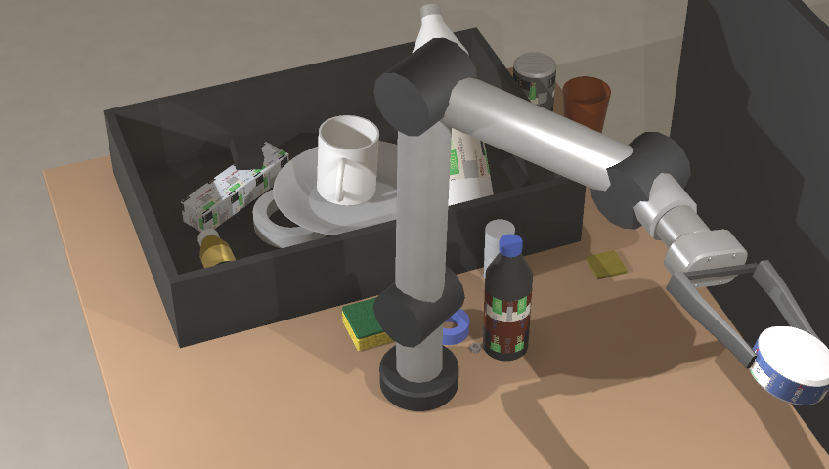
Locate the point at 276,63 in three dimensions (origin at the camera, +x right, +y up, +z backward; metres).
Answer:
(-0.335, 0.415, -3.752)

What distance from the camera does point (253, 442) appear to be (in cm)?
197.6

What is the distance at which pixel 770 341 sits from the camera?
1561 mm

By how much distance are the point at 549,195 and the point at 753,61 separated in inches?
20.15

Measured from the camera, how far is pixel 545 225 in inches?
87.01

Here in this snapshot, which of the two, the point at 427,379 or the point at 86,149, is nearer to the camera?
the point at 427,379

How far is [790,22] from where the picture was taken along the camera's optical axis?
2.339 m

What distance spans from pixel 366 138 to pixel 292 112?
0.196m

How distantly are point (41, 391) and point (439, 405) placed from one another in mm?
1202

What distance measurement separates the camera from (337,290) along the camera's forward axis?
2.140 m

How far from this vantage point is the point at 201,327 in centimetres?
209.0

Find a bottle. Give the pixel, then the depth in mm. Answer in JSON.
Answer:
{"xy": [507, 302], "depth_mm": 2008}

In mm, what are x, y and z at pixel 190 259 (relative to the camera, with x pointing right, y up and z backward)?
(-322, -36, -2228)

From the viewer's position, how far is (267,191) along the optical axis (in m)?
2.302

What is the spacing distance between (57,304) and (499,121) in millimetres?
1666

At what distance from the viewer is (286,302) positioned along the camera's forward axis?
6.951 feet

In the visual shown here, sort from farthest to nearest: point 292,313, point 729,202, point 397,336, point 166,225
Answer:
point 729,202, point 166,225, point 292,313, point 397,336

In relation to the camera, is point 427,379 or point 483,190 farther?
point 483,190

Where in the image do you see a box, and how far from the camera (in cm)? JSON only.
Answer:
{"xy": [232, 191], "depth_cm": 227.8}
